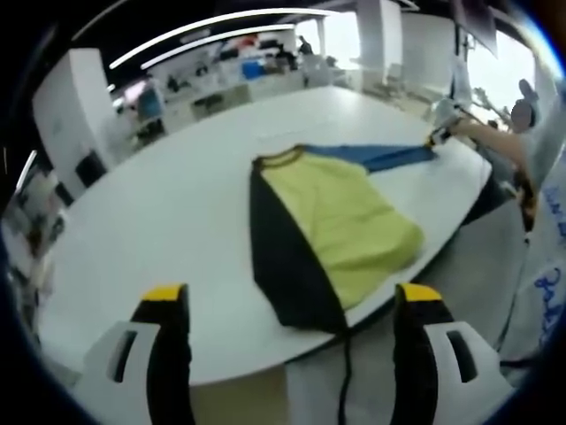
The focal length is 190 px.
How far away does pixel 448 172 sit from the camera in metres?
0.414

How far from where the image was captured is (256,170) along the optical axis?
46.5 cm

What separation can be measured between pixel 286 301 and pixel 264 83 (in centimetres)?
247.5

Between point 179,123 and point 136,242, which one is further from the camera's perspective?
point 179,123

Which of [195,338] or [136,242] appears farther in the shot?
[136,242]

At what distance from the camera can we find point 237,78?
194.1 cm

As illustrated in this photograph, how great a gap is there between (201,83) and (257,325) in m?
2.463

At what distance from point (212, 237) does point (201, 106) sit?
4.780 m

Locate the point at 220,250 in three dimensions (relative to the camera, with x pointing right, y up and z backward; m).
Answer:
(-0.133, -0.078, -0.337)

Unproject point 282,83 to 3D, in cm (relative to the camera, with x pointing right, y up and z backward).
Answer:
(-10.7, 164.8, -209.5)

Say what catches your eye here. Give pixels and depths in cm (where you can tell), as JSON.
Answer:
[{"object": "white table", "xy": [177, 221], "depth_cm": 40.2}, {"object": "garment", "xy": [345, 221], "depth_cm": 34.5}, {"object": "person", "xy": [539, 159]}]

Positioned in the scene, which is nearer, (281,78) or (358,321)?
(358,321)

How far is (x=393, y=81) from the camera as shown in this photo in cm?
264.2

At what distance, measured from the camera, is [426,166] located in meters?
0.438

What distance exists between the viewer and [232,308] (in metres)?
0.259

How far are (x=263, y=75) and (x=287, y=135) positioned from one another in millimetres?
2092

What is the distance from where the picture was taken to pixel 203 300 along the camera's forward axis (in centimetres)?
26.9

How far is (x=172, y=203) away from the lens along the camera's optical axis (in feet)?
1.484
